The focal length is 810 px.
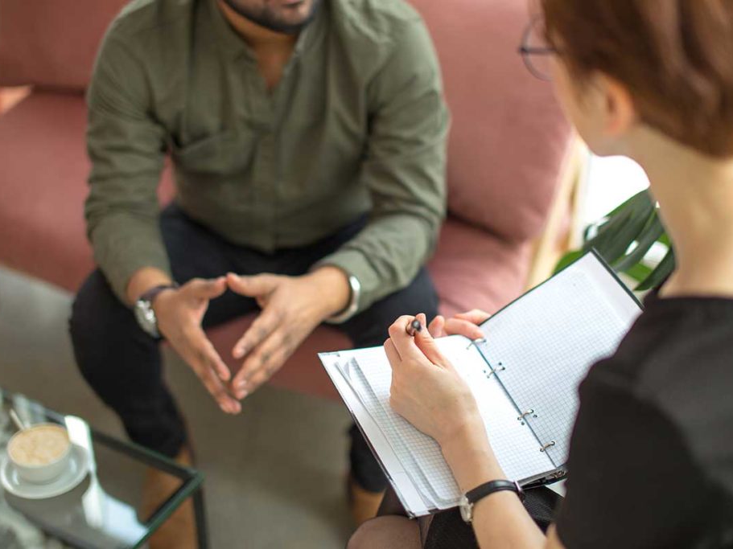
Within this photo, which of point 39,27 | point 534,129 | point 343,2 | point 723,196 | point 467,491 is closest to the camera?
point 723,196

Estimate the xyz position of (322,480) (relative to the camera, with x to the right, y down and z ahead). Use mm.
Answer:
(-89, 416, 1639)

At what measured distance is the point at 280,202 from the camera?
143 cm

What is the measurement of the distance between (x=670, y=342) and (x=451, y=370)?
35 centimetres

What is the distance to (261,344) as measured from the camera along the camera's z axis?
1246 mm

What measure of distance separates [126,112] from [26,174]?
0.49 metres

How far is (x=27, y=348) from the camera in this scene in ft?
6.27

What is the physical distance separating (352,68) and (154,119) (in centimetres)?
35

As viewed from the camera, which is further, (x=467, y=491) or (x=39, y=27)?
(x=39, y=27)

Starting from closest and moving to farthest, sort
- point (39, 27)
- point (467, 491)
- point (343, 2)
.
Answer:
point (467, 491) < point (343, 2) < point (39, 27)

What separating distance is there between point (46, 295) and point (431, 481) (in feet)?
4.86

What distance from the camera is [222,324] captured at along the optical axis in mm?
1444

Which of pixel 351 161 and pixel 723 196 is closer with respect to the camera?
pixel 723 196

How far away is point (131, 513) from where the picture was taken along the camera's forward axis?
1244mm

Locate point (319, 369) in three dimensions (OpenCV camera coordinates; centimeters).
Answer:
(-8, 16, 141)

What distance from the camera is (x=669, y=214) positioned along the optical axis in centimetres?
69

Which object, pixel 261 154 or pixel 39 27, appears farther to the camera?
pixel 39 27

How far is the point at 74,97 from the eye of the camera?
6.30 ft

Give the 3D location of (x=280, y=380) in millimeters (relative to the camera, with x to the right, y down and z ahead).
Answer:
(-154, 190, 1456)

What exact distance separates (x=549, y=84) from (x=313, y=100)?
19.2 inches

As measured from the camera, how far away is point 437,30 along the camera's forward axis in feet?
5.25

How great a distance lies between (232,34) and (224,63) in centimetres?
5

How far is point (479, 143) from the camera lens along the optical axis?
1.57 metres
